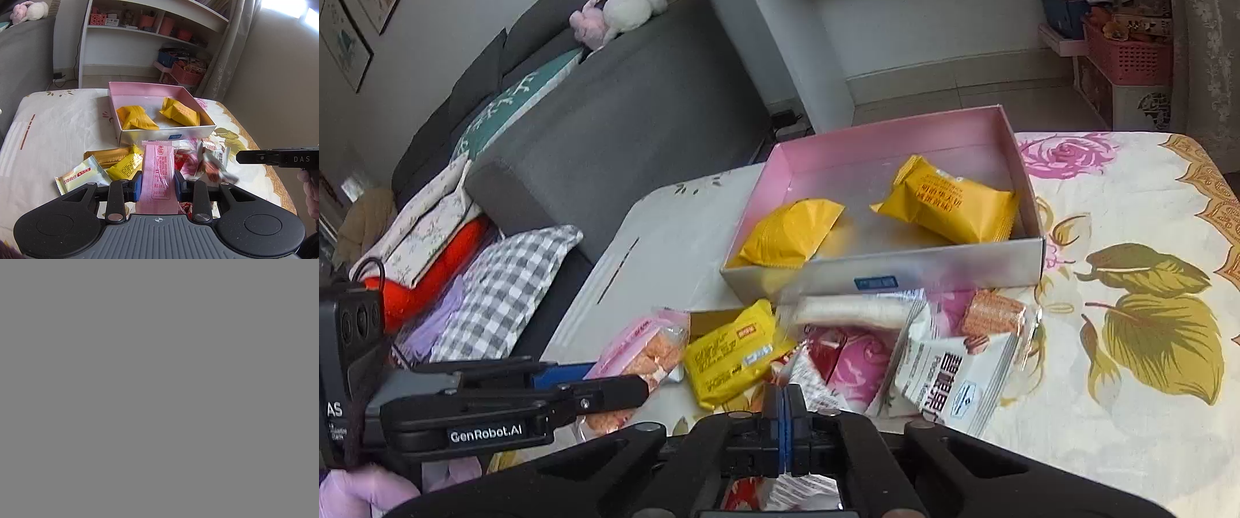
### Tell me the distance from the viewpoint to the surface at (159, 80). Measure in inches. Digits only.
52.5

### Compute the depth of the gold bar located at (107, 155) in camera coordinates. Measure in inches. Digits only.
10.5

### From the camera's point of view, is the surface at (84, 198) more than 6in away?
No

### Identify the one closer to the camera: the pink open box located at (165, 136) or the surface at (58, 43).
pink open box located at (165, 136)

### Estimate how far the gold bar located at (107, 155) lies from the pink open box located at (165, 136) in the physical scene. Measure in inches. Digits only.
5.1

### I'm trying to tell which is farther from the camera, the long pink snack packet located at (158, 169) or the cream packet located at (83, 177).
cream packet

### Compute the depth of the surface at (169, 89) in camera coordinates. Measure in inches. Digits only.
18.9

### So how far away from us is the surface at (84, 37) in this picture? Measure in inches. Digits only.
22.0

